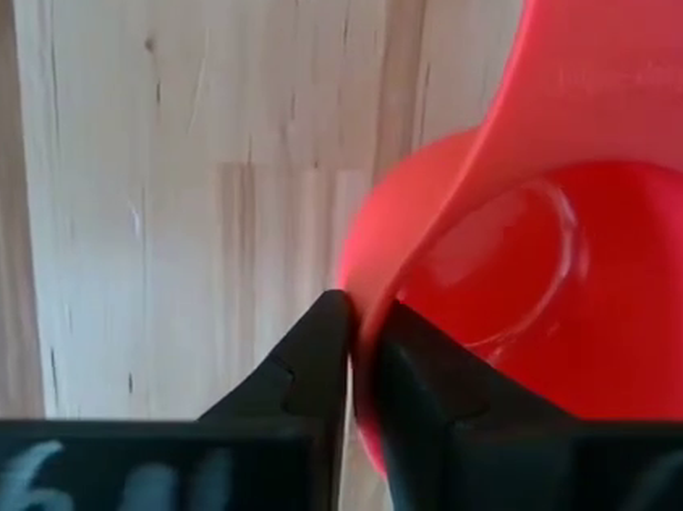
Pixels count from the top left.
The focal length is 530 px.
Please give the three-axis offset from the jaws to the handle at column 641, row 75. Measure in centimeters. Answer in JSON. Positive means left and up and forward. -> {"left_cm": -3.9, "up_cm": 5.0, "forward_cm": -1.7}
